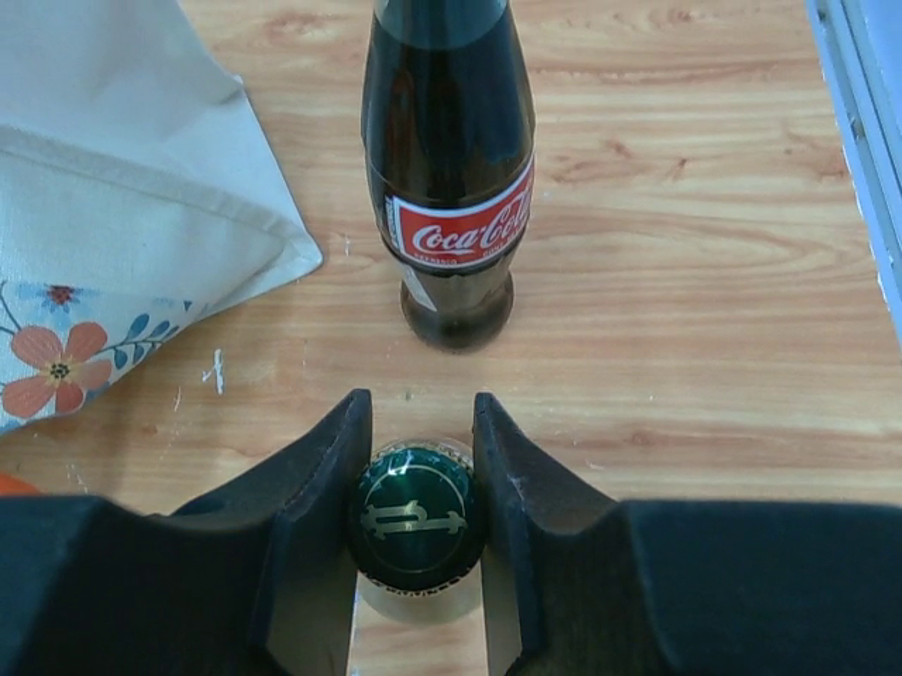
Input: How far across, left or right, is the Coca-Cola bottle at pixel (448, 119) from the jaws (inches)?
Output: 0.3 inches to the right.
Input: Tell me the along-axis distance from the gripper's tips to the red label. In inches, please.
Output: 2.4 inches.
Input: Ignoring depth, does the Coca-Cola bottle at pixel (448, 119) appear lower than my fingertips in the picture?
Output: No.
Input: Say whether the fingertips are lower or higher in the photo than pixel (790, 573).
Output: Higher.
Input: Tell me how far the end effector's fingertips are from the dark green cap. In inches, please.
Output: 2.0 inches.
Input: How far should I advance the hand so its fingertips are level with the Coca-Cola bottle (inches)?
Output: 2.1 inches.
